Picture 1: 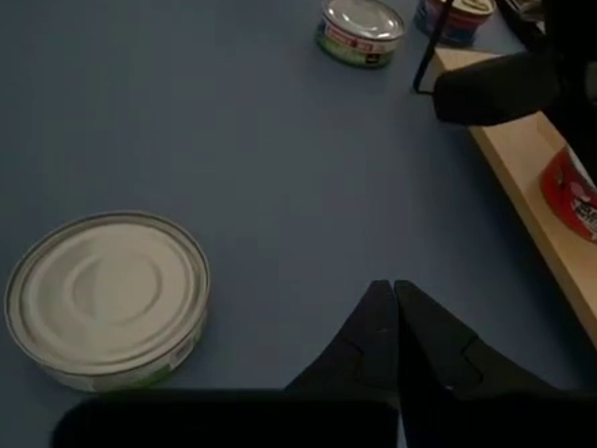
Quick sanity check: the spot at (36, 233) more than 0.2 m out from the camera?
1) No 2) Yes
2
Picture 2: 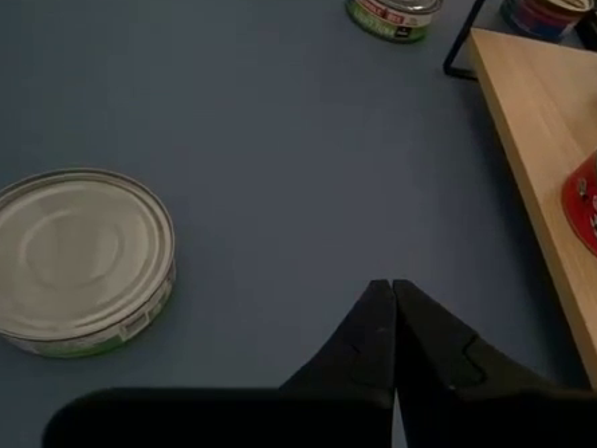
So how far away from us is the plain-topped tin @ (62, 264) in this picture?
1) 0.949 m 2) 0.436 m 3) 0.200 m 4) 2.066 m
3
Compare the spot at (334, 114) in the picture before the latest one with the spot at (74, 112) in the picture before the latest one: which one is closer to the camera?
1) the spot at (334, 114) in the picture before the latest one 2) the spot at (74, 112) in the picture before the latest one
2
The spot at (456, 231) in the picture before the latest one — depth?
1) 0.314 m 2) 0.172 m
1
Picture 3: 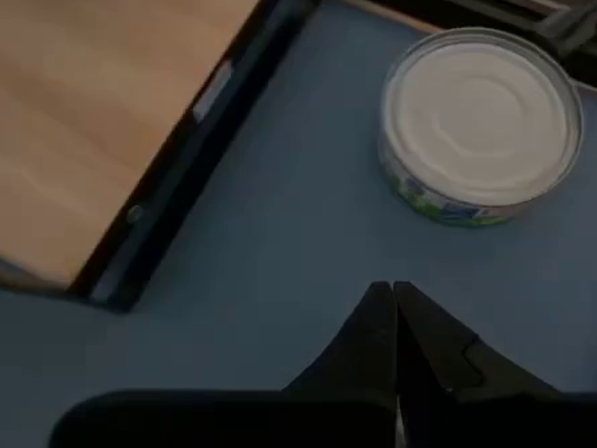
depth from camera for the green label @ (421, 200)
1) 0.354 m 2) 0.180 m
2
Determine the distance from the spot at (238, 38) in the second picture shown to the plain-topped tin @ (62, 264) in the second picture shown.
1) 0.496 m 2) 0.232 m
2
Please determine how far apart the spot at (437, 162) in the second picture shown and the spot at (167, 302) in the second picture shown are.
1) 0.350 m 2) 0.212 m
2
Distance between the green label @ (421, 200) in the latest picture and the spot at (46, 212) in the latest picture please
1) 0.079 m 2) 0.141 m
2
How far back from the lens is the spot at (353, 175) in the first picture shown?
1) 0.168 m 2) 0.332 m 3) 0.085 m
2
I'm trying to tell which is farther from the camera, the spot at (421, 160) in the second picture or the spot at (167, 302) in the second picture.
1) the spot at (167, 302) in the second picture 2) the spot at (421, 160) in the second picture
2
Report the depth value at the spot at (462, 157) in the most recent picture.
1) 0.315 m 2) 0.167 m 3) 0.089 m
2
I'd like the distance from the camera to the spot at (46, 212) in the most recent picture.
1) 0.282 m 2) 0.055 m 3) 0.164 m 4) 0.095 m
3
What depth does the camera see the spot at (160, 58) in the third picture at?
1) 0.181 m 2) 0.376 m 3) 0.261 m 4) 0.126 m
1
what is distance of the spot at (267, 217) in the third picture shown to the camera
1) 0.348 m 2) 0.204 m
2
